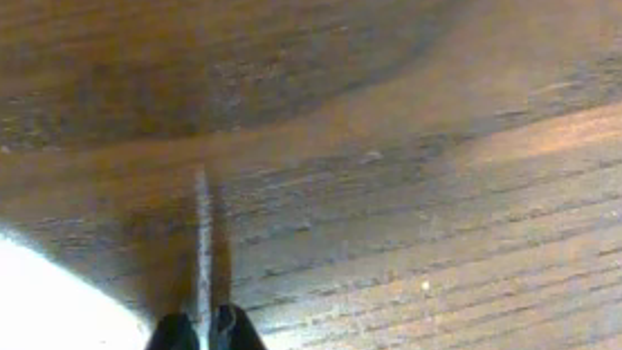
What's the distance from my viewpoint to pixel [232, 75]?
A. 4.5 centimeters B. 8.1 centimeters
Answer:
B. 8.1 centimeters
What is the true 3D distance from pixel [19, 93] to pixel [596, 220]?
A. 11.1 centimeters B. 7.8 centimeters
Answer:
B. 7.8 centimeters
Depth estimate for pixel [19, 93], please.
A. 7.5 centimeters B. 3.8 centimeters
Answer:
A. 7.5 centimeters
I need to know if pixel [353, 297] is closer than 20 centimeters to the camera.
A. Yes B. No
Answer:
A. Yes
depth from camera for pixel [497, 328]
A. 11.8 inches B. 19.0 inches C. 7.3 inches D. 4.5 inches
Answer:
D. 4.5 inches
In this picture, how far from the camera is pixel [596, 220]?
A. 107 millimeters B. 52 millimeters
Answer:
A. 107 millimeters
